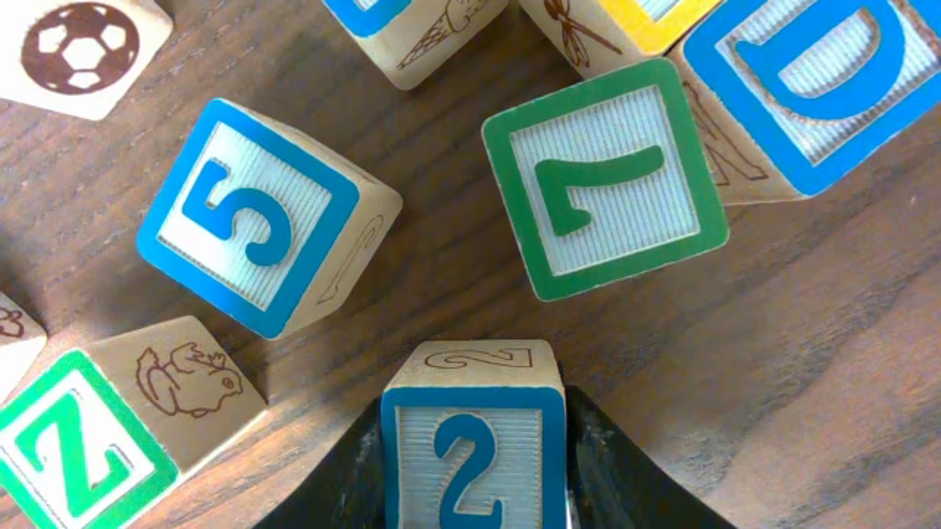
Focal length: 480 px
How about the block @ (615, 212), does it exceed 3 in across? no
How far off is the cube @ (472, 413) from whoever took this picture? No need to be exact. 3 in
